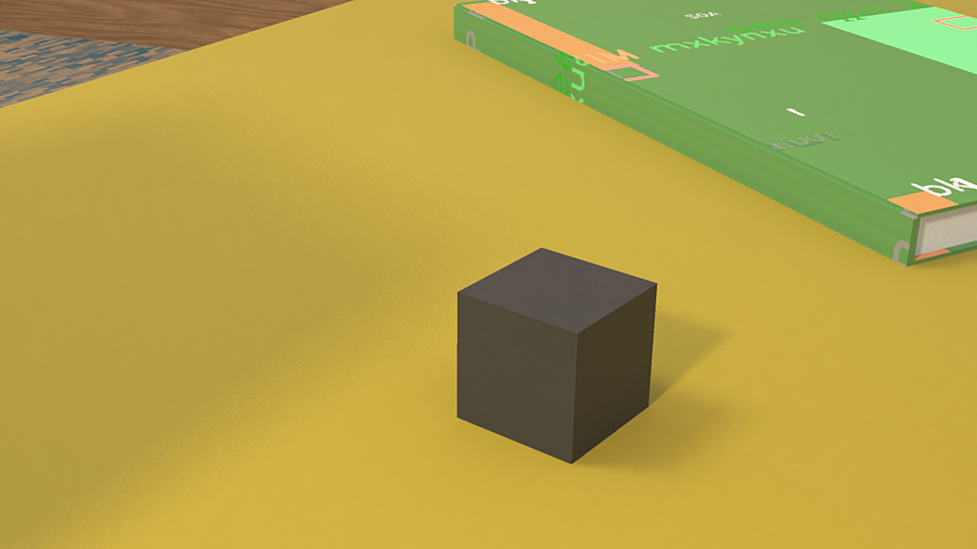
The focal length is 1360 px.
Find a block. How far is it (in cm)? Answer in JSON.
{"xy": [555, 352], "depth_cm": 20.8}
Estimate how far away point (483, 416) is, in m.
0.222
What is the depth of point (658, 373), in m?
0.241
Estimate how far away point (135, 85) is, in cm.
39.6
